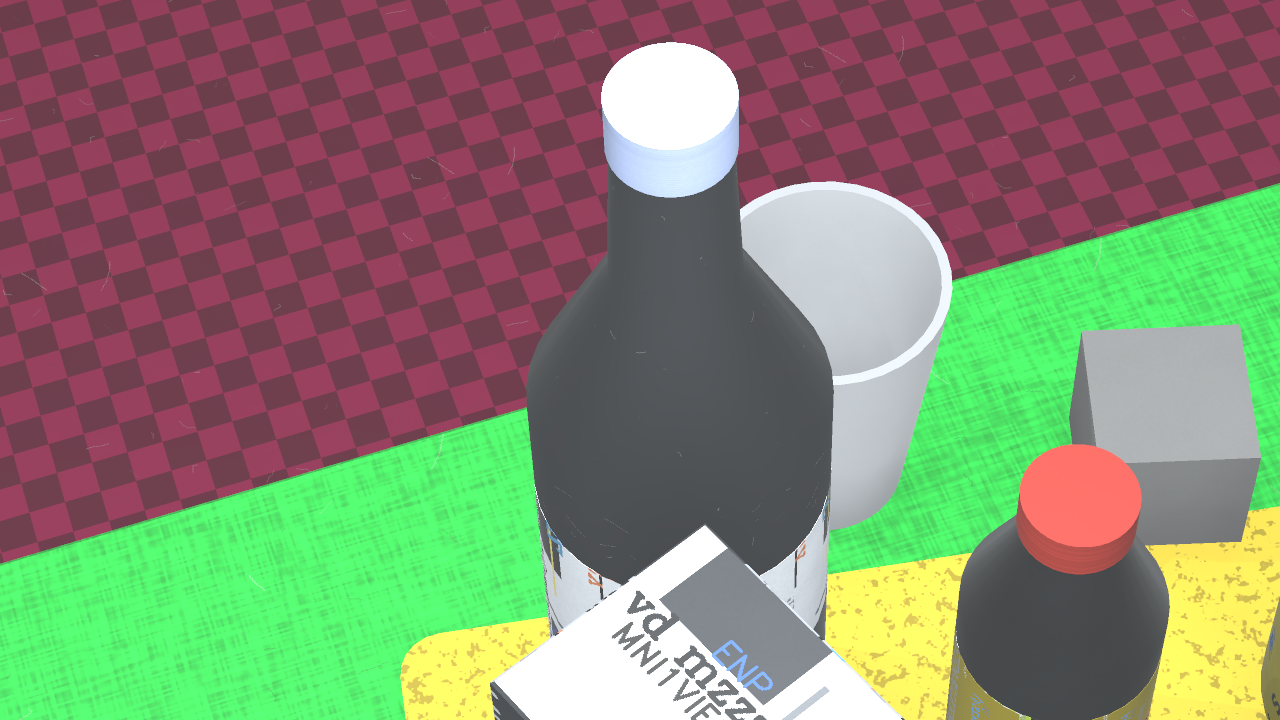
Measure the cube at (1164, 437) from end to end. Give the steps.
Real size ≈ 6.6 cm
Edges: (1160, 328), (1169, 544)
Size in the image = √((1169 - 1160)² + (544 - 328)²) = 216 px
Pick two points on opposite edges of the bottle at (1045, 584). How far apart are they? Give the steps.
Real size ≈ 5.3 cm
Edges: (962, 576), (1168, 597)
Size in the image = √((1168 - 962)² + (597 - 576)²) = 207 px
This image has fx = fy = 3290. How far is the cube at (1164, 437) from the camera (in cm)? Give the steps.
Distance = focal length × real size / size in the image = 3290 × 6.6 / 216 = 100.5 cm
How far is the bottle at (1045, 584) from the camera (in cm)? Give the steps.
Distance = focal length × real size / size in the image = 3290 × 5.3 / 207 = 84.2 cm
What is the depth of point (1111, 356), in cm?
98.0
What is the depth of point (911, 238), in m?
0.958
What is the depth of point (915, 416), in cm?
97.5
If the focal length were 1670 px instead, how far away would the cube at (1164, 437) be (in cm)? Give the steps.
Distance = focal length × real size / size in the image = 1670 × 6.6 / 216 = 51.0 cm
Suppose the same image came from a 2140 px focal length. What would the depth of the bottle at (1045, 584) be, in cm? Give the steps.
Distance = focal length × real size / size in the image = 2140 × 5.3 / 207 = 54.8 cm
